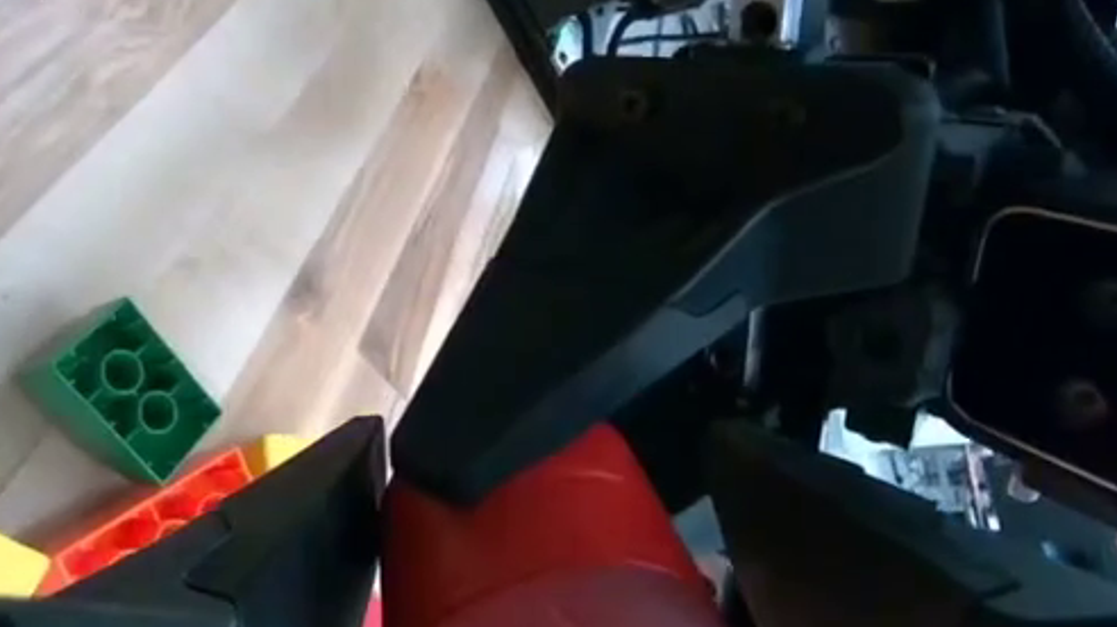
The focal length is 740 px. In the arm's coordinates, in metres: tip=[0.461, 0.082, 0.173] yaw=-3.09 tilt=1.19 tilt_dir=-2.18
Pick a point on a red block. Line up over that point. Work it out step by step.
Red block: at (534, 571)
Where the gripper would land: (53, 539)
Offset right in the image ≈ -0.026 m (as if seen from straight overhead; perspective puts the point's pixel right of the landing spot)
Offset up in the image ≈ -0.021 m
Image right, in the arm's axes = (cos(yaw), sin(yaw)) = (cos(-3.09), sin(-3.09)) = (-0.999, -0.052)
Image up, in the arm's axes = (-sin(yaw), cos(yaw)) = (0.052, -0.999)
Move = offset right × image right + offset up × image up = -0.026 × (-0.999, -0.052) + (-0.021) × (0.052, -0.999) = (0.025, 0.022) m
Target = tip + move = (0.461, 0.082) + (0.025, 0.022) = (0.486, 0.104) m
Distance to move = √(0.025² + 0.022²) = 0.033 m
Lined up before the move (within 0.02 m)? 0.033 ≥ 0.02, so no
